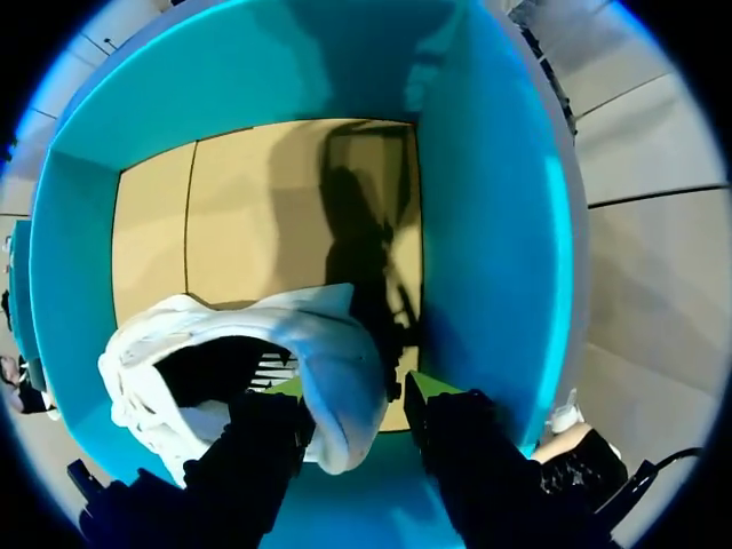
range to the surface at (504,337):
3.1 inches
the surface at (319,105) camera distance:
6.2 inches
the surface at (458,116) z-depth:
4.0 inches
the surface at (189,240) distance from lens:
7.0 inches
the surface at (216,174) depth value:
6.9 inches
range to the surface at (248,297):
7.2 inches
